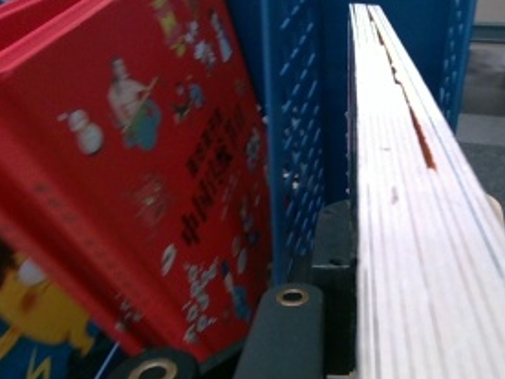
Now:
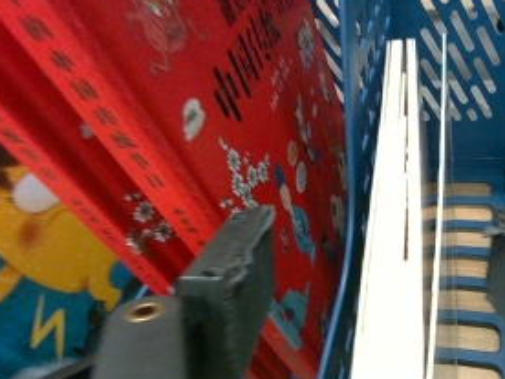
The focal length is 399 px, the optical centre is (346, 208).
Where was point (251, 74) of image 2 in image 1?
[207, 203]
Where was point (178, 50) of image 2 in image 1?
[161, 218]
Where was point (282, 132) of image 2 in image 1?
[229, 233]
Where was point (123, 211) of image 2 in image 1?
[113, 305]
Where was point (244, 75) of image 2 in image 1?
[202, 208]
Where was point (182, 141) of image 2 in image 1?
[161, 278]
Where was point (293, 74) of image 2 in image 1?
[240, 181]
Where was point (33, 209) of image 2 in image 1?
[32, 282]
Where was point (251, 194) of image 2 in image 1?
[203, 291]
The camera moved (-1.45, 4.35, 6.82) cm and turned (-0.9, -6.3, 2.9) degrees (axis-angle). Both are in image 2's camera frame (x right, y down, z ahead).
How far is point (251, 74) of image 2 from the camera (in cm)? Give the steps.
Match in image 1: (207, 203)
Lens distortion: small
With the camera's turn undone = (207, 203) rotated by (0.9, 6.3, -2.9) degrees = (254, 203)
Shift in y = 203 − 74 = 129 px
Pixels from centre = 203 − 208 = -5 px
Depth = (focal length × move down − pixels from centre × move ahead) ÷ shift = (399 × 4.35 − (-5) × 6.82) ÷ 129 = (1735.65 − (-34.1)) ÷ 129 = 1769.75 ÷ 129 = 13.7 cm
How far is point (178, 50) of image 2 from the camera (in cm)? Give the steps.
Match in image 1: (161, 218)
Lens distortion: small
With the camera's turn undone = (161, 218) rotated by (0.9, 6.3, -2.9) degrees = (213, 219)
Shift in y = 219 − 50 = 169 px
Pixels from centre = 219 − 208 = 11 px
Depth = (focal length × move down − pixels from centre × move ahead) ÷ shift = (399 × 4.35 − 11 × 6.82) ÷ 169 = (1735.65 − 75.02) ÷ 169 = 1660.63 ÷ 169 = 9.8 cm
